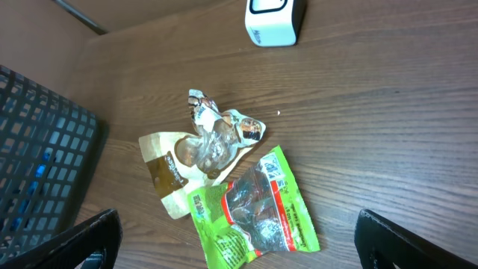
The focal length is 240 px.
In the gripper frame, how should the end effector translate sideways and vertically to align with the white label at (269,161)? 4.6 cm to the right; 11.2 cm down
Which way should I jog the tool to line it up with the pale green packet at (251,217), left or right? right
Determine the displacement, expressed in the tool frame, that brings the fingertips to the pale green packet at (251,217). 1.8 cm to the right; 16.7 cm down; 17.7 cm forward
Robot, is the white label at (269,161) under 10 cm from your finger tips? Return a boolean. false
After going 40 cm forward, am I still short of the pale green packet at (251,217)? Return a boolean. false
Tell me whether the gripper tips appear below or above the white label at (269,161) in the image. below
